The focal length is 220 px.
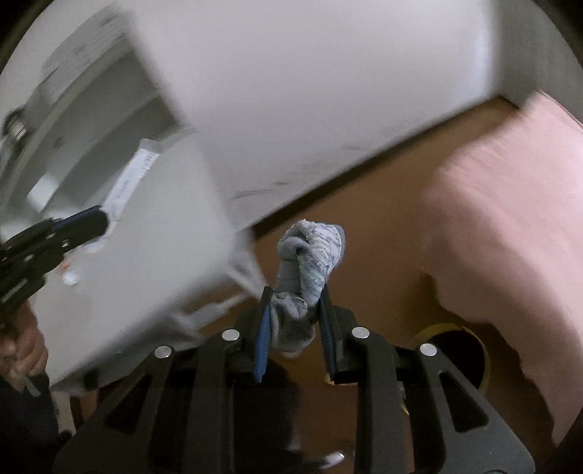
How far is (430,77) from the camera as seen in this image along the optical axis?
2.699 ft

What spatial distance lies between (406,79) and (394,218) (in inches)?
27.91

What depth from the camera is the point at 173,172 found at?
0.30 m

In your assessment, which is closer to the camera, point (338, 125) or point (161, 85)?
point (161, 85)

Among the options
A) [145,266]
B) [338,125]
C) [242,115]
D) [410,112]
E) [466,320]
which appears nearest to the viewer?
[145,266]

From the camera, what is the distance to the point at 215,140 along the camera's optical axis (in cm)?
65.8

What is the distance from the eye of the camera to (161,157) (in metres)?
0.38

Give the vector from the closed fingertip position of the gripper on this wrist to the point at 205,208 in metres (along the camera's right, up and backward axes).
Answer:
(-0.092, 0.066, -0.090)

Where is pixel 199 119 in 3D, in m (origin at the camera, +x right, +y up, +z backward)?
(-0.288, 0.361, -0.583)

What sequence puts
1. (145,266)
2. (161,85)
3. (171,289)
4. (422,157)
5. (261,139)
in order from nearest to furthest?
1. (171,289)
2. (145,266)
3. (161,85)
4. (261,139)
5. (422,157)

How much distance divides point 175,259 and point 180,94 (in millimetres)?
572

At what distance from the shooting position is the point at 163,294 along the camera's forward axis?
173mm

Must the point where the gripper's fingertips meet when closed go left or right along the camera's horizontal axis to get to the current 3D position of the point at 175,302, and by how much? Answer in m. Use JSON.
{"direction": "left", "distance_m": 0.102}

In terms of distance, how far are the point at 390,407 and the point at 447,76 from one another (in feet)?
5.25

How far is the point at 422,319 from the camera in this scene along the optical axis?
638 millimetres

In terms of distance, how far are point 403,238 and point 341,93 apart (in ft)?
2.08

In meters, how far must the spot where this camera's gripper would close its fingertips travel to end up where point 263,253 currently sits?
0.88

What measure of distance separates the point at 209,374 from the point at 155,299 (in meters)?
0.15

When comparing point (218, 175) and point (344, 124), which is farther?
point (344, 124)

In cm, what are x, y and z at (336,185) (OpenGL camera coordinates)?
(21.6, 25.0, -107.1)

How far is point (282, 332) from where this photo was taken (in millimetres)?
109

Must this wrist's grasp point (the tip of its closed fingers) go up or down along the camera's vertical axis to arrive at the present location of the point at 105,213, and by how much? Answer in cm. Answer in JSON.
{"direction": "up", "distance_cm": 5.3}

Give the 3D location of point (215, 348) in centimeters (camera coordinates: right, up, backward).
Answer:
(-2.8, -4.0, -7.0)

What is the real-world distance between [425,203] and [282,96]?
1.840ft

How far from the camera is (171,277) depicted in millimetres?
181

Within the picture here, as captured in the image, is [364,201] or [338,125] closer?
[338,125]

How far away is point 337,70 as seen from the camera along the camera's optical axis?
0.66 meters
